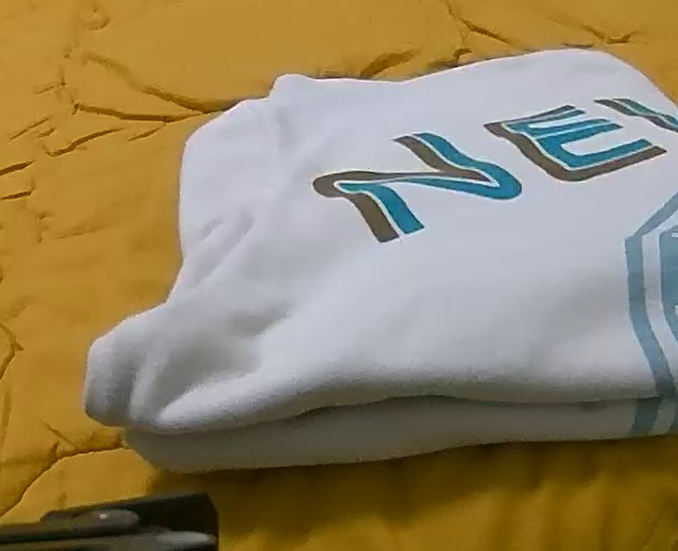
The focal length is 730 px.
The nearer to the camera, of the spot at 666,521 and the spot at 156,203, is the spot at 666,521.
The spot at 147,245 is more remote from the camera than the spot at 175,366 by 16.4 centimeters.
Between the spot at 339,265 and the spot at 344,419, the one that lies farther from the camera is the spot at 339,265.
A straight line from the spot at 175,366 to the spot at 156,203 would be 22.4 centimeters long.
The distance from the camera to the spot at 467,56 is 56.6 centimeters.
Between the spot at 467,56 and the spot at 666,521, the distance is 43.3 centimeters.
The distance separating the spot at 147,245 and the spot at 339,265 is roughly 15.8 centimeters.
